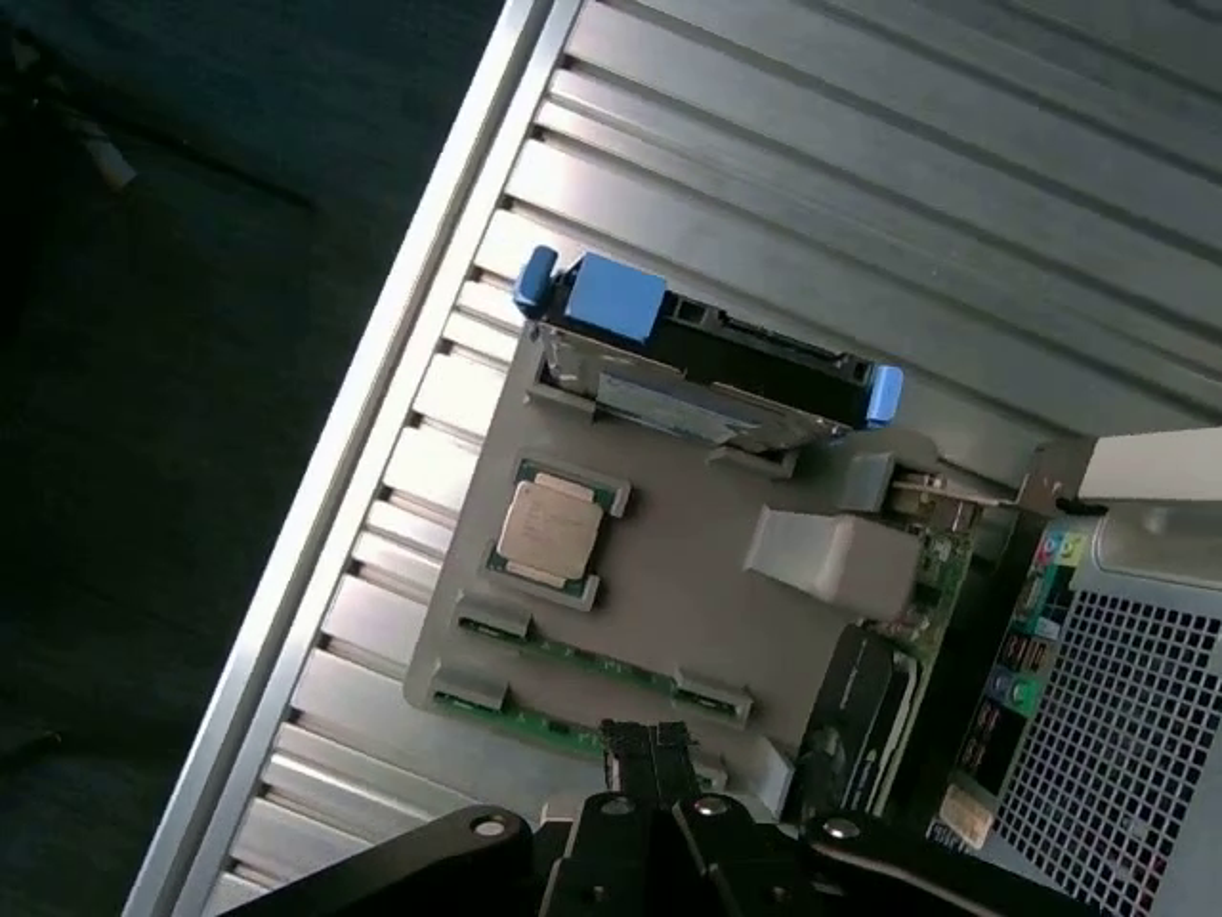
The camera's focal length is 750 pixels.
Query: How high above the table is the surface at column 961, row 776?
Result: about 2.7 cm
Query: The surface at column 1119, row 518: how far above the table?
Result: about 6.3 cm
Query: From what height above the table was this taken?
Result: about 37.9 cm
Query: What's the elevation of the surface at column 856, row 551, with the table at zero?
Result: about 14.6 cm
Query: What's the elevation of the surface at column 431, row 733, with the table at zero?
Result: about 0.0 cm
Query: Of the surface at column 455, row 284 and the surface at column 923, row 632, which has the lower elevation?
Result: the surface at column 455, row 284
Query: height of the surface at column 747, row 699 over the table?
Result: about 3.1 cm
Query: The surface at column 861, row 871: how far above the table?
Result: about 28.6 cm
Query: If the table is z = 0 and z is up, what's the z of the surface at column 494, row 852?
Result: about 28.3 cm
